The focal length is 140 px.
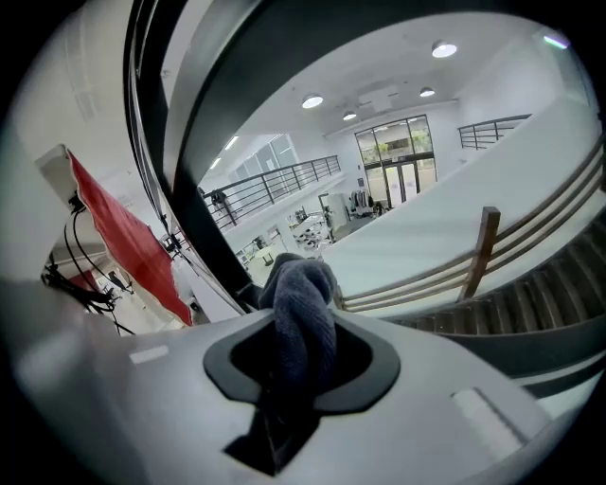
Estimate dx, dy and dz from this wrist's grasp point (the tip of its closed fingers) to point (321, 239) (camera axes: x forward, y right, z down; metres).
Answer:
(5.313, 0.508, -0.057)

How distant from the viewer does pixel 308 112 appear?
4.07m

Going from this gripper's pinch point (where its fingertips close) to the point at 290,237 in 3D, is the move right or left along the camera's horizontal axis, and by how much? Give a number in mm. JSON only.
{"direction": "left", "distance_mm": 499}

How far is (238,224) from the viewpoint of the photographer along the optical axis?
2736 millimetres

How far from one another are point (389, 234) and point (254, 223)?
8.232 feet

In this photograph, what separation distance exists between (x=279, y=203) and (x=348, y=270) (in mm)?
2411

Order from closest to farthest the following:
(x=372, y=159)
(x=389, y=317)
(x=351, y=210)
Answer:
(x=389, y=317)
(x=372, y=159)
(x=351, y=210)

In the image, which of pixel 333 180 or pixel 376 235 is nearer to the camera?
pixel 376 235

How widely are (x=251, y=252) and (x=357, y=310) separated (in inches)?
253.19

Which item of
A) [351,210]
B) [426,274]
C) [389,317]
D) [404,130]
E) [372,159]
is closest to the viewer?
[426,274]

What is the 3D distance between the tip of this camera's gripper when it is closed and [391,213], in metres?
1.55

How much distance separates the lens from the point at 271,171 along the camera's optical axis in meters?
3.42

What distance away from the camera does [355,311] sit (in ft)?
8.16

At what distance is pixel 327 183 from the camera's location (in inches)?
202.03

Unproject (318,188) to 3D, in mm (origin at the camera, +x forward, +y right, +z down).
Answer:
(4674, 347, -1705)

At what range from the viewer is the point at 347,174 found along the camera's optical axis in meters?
6.59

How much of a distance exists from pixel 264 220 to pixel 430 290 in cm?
318.1

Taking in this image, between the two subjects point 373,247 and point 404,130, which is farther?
point 404,130

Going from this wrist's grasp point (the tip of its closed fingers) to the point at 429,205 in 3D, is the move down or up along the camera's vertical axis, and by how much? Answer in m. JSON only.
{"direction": "up", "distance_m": 0.371}

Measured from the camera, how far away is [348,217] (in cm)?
767.8

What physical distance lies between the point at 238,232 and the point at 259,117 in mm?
3015

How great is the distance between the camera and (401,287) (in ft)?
5.42

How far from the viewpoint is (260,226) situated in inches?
119.35

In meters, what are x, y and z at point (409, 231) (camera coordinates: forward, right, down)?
(1.304, 1.049, -0.080)

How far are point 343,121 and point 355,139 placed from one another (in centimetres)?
98.5

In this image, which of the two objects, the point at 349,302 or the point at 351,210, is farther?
the point at 351,210

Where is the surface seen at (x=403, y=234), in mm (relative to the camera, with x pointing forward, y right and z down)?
(1357, 1015, -51)
